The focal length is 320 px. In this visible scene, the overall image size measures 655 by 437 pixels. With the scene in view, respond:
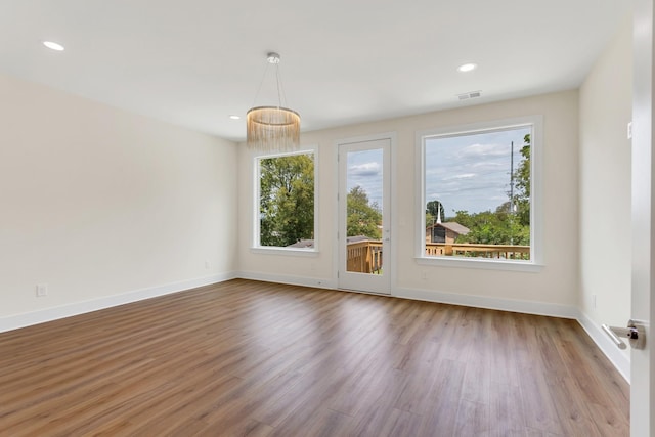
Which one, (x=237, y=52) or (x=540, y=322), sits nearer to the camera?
(x=237, y=52)

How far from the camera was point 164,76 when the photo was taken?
3.29 m

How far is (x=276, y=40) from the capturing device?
265 centimetres

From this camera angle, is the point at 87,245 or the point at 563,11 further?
the point at 87,245

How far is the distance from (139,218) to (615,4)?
5.47m

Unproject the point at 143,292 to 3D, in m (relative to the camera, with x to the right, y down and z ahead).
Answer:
(-2.66, 1.07, 4.58)

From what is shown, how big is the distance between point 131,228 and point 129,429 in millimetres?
3322

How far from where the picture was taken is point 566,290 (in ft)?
12.2

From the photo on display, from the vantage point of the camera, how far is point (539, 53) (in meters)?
2.86

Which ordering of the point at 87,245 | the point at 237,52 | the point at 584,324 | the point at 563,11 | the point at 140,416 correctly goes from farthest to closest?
the point at 87,245 > the point at 584,324 > the point at 237,52 > the point at 563,11 > the point at 140,416

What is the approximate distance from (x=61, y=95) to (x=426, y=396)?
485 centimetres

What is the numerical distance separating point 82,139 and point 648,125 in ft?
16.3

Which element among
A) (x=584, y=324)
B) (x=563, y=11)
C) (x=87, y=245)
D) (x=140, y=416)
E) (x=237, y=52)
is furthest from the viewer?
(x=87, y=245)

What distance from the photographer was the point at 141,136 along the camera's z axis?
455 cm

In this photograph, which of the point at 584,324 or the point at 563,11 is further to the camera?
the point at 584,324

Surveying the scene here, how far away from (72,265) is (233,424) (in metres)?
3.29

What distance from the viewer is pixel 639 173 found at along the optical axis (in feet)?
2.41

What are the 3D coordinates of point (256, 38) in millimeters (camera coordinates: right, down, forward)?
(-590, -1494, 2619)

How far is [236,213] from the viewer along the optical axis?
6.23 m

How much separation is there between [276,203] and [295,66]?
3.17m

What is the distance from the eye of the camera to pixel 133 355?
2.69 metres

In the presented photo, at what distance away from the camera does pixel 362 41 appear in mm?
2674

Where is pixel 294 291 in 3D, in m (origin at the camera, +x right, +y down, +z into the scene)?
(-0.53, 1.17, 5.07)
